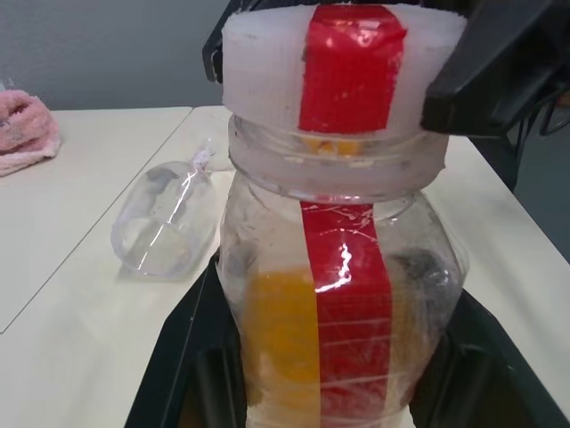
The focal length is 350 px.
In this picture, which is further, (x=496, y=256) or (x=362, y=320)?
(x=496, y=256)

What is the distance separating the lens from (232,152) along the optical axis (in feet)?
0.21

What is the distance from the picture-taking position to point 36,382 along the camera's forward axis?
20.8cm

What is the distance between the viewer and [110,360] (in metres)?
0.22

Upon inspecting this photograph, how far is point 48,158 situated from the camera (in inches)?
18.69

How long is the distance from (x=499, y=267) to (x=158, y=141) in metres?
0.44

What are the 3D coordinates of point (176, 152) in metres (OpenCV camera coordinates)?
(-0.144, -0.084, 0.462)

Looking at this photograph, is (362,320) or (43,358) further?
(43,358)

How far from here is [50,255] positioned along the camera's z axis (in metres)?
0.30

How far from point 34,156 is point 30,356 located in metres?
0.33

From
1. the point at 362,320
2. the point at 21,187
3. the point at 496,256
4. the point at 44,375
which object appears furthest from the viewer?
the point at 21,187

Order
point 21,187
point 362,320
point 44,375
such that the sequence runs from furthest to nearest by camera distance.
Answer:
point 21,187
point 44,375
point 362,320

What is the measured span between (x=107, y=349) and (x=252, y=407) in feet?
0.64

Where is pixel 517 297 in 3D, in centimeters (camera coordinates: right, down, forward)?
(16.0, 5.6, 24.2)

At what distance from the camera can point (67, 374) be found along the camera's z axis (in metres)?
0.21

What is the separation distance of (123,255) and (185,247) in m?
0.05

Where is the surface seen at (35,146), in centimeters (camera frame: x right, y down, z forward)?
(-33.1, -9.3, 45.7)

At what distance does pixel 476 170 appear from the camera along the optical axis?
1.257 ft

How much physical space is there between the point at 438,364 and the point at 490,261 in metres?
0.25

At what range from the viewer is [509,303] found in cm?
23.9

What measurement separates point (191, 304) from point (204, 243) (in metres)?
0.24

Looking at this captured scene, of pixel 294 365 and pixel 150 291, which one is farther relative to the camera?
pixel 150 291

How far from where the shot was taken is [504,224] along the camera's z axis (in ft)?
1.01
